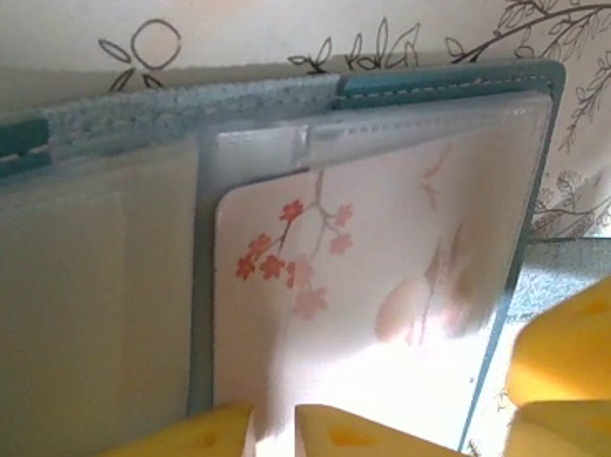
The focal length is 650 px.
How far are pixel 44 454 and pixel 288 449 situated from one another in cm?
4.4

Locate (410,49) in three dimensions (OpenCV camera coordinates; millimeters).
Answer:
(16, -27, 98)

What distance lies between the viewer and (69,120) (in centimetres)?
6.5

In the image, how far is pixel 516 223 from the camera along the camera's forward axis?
13.4 centimetres

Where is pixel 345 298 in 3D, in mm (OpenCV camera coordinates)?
(6, 11, 102)

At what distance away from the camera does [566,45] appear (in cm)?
12.7

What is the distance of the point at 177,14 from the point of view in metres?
0.070

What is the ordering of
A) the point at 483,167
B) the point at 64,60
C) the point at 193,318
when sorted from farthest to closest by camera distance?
the point at 483,167 → the point at 193,318 → the point at 64,60

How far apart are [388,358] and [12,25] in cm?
8.4

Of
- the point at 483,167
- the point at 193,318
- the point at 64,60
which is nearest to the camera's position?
the point at 64,60

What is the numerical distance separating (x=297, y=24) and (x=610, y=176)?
0.384ft

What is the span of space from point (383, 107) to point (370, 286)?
0.029 m

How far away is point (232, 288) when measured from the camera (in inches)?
3.37

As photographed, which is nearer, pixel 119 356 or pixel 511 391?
pixel 119 356

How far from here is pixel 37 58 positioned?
0.203 ft

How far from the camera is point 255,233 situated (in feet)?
0.279

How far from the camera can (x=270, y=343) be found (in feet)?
0.311

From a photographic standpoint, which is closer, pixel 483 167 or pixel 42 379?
pixel 42 379

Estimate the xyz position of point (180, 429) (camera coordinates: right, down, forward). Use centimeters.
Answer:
(-1.6, 2.5, 8.1)

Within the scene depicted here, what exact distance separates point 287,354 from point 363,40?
4.7 centimetres

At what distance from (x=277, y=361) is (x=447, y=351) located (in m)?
0.049

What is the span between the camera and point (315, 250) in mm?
94
